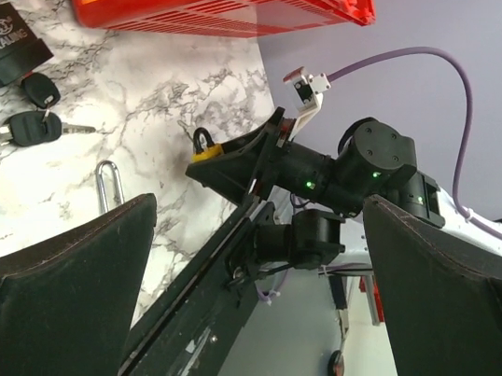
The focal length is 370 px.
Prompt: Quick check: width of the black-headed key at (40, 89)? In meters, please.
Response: 0.024 m

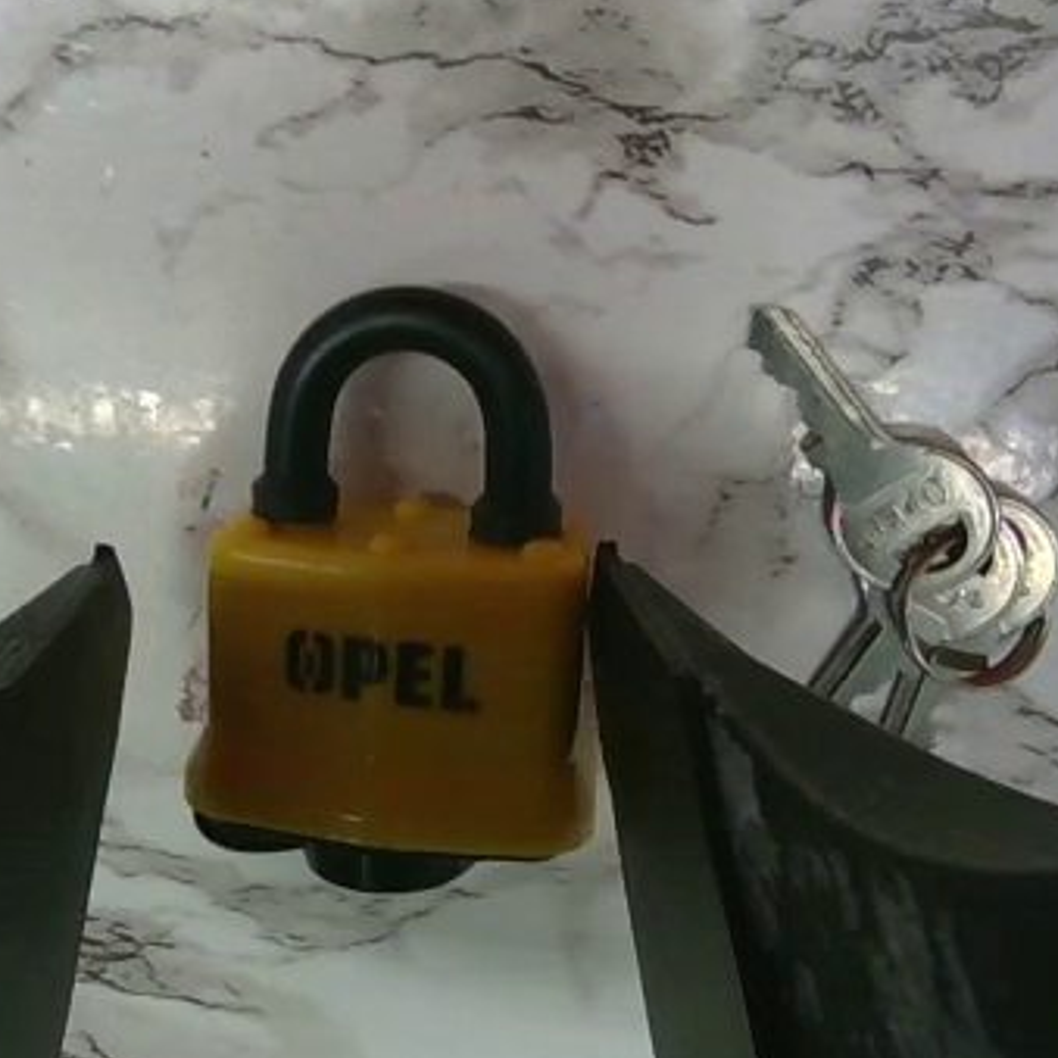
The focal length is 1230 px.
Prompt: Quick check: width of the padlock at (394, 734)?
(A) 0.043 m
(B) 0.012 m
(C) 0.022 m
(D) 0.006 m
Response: A

